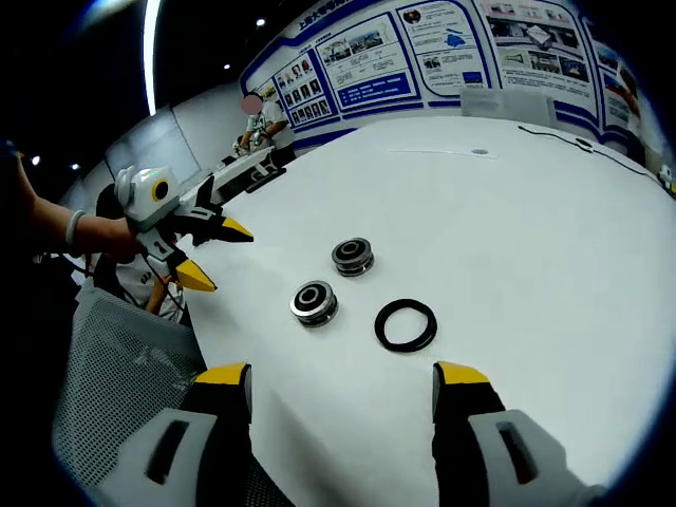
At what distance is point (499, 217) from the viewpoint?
218 millimetres

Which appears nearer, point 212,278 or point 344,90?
point 212,278

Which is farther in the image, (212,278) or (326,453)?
(212,278)

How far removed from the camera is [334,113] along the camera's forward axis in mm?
2503

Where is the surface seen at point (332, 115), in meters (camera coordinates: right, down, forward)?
(-0.134, -1.955, 2.550)

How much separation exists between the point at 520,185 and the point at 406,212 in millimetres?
202

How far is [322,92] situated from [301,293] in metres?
3.103

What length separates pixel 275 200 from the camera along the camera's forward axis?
49.6 centimetres

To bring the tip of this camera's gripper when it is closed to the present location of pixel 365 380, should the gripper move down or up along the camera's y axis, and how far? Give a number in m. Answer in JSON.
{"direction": "down", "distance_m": 0.022}

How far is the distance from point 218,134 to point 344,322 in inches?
183.58

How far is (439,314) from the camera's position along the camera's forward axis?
161mm

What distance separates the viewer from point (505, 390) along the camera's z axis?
0.318 ft

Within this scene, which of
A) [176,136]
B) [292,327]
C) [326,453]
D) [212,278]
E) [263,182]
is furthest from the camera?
[176,136]

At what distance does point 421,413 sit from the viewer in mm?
110

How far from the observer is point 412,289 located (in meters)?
0.188

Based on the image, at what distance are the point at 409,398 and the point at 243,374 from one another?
0.335 feet

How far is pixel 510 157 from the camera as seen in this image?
1.085 feet

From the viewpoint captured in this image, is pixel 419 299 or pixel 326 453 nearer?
pixel 326 453

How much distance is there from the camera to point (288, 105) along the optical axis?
9.316 feet

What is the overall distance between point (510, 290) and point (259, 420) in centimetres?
22.9

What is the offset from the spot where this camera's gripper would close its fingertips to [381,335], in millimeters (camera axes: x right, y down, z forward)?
(26, -6, 36)

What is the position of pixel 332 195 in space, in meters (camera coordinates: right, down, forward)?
(-0.018, -0.120, 0.400)

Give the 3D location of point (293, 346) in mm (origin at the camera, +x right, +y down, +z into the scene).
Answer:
(-43, 74, 181)

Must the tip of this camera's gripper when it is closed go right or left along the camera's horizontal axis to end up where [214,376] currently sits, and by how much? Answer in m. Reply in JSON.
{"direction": "left", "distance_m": 0.063}

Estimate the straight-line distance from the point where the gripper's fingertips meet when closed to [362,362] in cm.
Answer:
3.1

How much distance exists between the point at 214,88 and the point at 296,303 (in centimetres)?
500.2

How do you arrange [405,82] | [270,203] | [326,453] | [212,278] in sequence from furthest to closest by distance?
[405,82] > [270,203] > [212,278] > [326,453]
